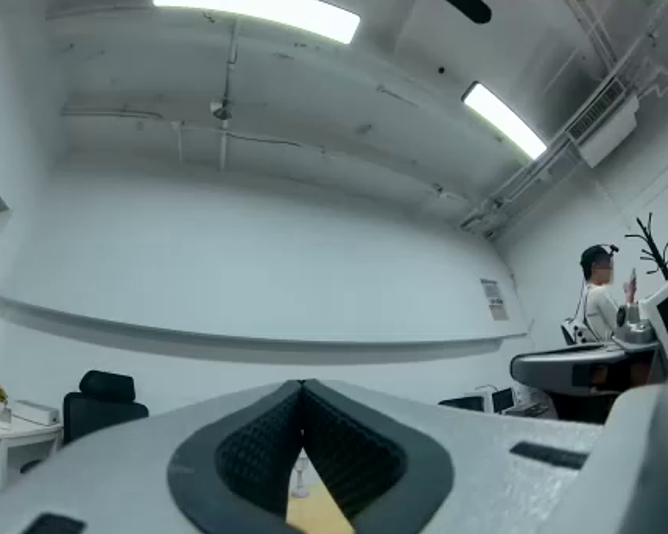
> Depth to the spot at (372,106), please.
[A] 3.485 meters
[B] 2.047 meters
B
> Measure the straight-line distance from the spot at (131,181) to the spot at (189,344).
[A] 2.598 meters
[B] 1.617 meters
B
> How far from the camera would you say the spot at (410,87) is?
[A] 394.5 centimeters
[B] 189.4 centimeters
B
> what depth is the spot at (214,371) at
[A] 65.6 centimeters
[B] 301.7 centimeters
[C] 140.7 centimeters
C
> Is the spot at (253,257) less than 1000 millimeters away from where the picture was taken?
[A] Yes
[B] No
B
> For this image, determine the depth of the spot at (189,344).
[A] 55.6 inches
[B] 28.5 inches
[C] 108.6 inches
A
